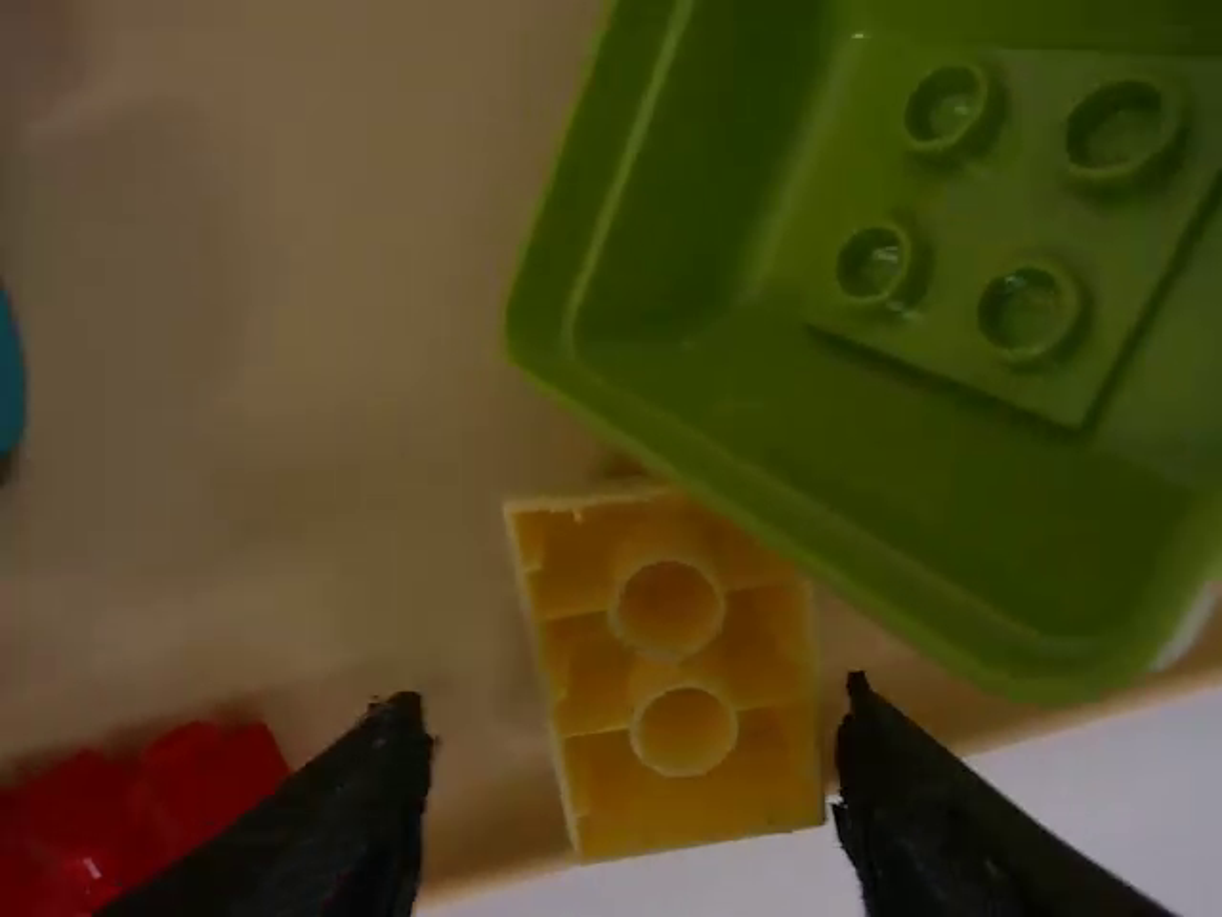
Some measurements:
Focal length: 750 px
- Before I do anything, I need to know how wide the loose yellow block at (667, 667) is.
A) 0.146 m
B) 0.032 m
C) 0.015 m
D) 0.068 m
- B
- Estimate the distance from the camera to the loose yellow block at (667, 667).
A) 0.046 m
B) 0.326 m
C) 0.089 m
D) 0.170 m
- C
